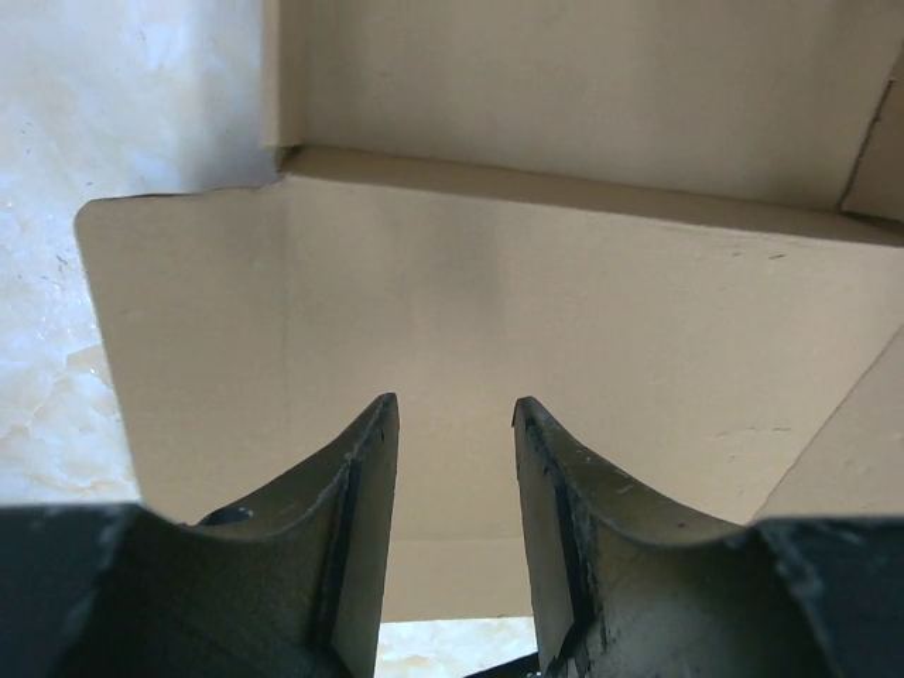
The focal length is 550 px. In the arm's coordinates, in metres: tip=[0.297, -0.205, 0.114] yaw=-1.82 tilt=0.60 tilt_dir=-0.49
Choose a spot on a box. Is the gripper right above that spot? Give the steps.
Box: pixel (567, 204)
Going straight down, the gripper lands at: (438, 346)
Gap right in the picture ≈ 0.043 m
Gap up in the picture ≈ 0.051 m
Picture right, in the arm's axes = (cos(yaw), sin(yaw)) = (cos(-1.82), sin(-1.82)) = (-0.247, -0.969)
Picture up, in the arm's axes = (-sin(yaw), cos(yaw)) = (0.969, -0.247)
Move = gap right × picture right + gap up × picture up = 0.043 × (-0.247, -0.969) + 0.051 × (0.969, -0.247) = (0.039, -0.054) m
New position = tip + move = (0.297, -0.205) + (0.039, -0.054) = (0.336, -0.259) m
Distance to move = √(0.039² + (-0.054)²) = 0.067 m
Lined up (within 0.02 m)? 0.067 ≥ 0.02, so no
